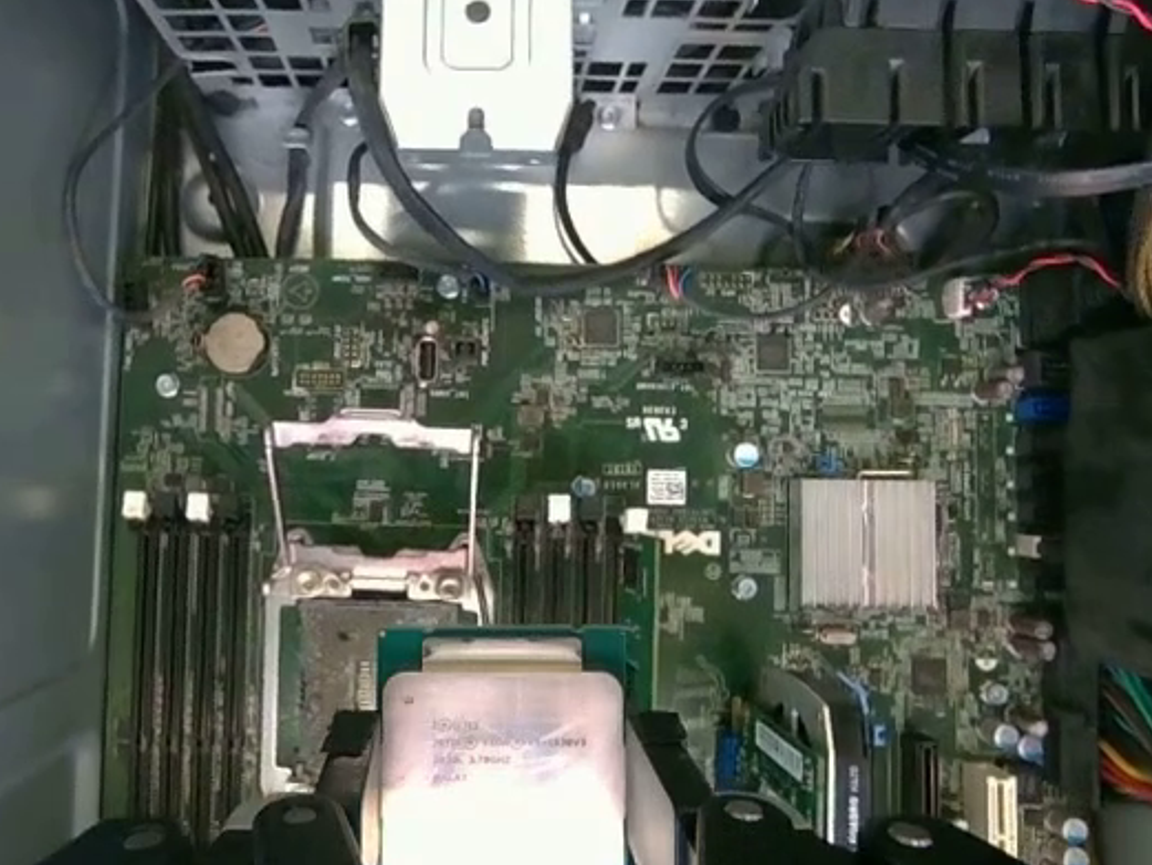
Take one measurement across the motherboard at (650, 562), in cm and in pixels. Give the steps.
Real size ≈ 30.1 cm
Edges: (114, 538), (1018, 580)
Size in the image = sqrt((1018 - 114)^2 + (580 - 538)^2) = 905 px
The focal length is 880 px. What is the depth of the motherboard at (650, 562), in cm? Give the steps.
Depth = focal length * real size / size in the image = 880 * 30.1 / 905 = 29.3 cm
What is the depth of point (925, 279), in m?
0.296
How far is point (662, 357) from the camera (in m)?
0.296
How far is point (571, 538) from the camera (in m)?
0.286
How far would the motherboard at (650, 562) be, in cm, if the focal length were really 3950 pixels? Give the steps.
Depth = focal length * real size / size in the image = 3950 * 30.1 / 905 = 131.4 cm
